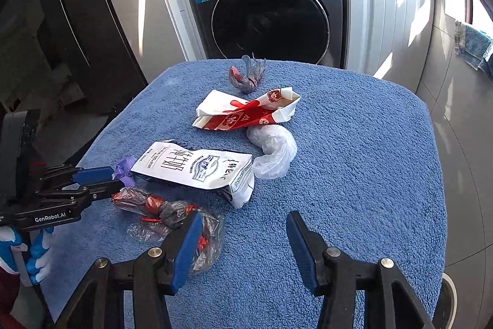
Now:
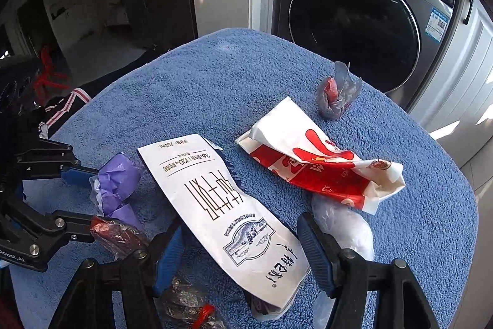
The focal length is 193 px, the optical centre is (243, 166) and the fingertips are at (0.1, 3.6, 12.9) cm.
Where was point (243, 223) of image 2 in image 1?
[198, 162]
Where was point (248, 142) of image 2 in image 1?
[200, 123]
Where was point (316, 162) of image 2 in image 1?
[238, 112]
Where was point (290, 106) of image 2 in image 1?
[216, 93]
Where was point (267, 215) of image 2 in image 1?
[212, 152]
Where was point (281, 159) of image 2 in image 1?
[221, 123]
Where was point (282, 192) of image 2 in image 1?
[228, 139]
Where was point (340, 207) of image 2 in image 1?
[261, 126]
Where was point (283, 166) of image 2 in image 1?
[223, 125]
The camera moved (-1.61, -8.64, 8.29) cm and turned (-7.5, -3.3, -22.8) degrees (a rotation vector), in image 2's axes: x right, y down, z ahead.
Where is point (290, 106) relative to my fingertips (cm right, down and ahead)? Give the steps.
In image 1: (216, 93)
Lens distortion: too large to triangulate
Depth ≈ 15.7 cm
Right of the camera ≈ 4.0 cm
Down from the camera ≈ -5.1 cm
Offset = (right, down, depth) - fingertips = (4.0, -5.1, 15.7) - (0.1, 3.6, 12.9) = (3.9, -8.7, 2.8) cm
Is that point where the fingertips would close? no
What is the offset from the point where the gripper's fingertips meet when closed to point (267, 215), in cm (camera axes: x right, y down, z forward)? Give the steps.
In image 1: (212, 152)
Lens distortion: small
Without the rotation = (212, 152) rotated by (7.5, 3.3, 22.8) degrees = (235, 118)
Parallax in y = 118 - 215 = -97 px
Pixels from centre = 118 - 166 = -48 px
Depth = (focal length * move down - pixels from centre * move ahead) / parallax = (193 * (-8.64) - (-48) * 8.29) / (-97) = (-1667.52 - (-397.92)) / (-97) = -1269.6 / (-97) = 13.1 cm
Right of the camera = (x - centre x) * depth / focal length = (267 - 243) * 13.1 / 193 = 1.6 cm
Down from the camera = (y - centre y) * depth / focal length = (215 - 166) * 13.1 / 193 = 3.3 cm
Offset = (right, down, depth) - fingertips = (1.6, 3.3, 13.1) - (0.1, 3.6, 12.9) = (1.5, -0.3, 0.2) cm
Is that point where the fingertips would close? yes
